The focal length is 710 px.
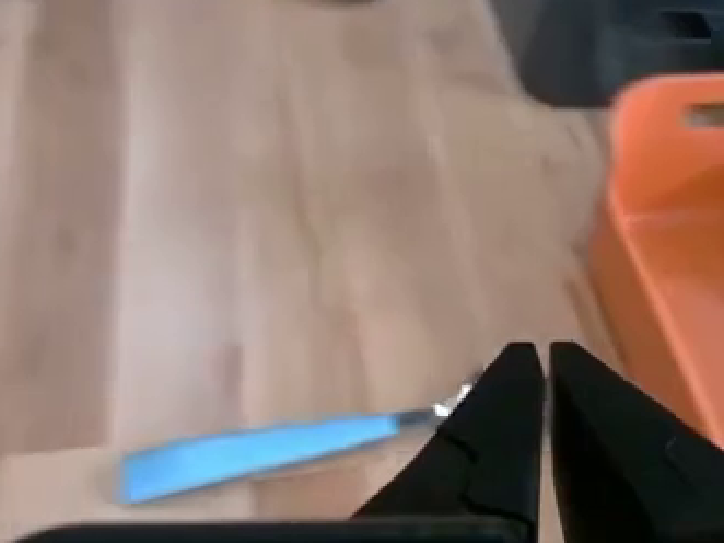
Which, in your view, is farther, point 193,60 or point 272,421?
point 193,60

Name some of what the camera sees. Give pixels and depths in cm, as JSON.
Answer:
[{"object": "blue-handled spoon", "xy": [281, 447], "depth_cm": 24.1}]

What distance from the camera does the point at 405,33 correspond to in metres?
0.383

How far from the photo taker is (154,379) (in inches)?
10.34

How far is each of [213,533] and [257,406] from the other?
228 millimetres

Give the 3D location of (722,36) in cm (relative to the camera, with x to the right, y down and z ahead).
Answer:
(18.2, -11.9, 33.2)

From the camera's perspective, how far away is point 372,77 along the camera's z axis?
0.361 meters

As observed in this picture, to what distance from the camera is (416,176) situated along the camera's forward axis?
0.327m

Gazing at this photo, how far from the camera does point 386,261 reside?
29.9 centimetres

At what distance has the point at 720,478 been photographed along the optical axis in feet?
0.198

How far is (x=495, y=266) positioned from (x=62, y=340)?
0.546 ft

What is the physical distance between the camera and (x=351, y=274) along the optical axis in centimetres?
29.4

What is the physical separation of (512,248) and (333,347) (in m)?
0.092

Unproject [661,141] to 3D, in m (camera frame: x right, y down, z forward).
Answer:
(0.125, -0.055, 0.281)

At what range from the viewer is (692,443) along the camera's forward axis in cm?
6.7

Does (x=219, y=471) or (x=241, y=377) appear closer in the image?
(x=219, y=471)

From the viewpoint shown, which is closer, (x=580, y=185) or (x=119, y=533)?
(x=119, y=533)

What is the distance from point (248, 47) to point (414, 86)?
84 mm
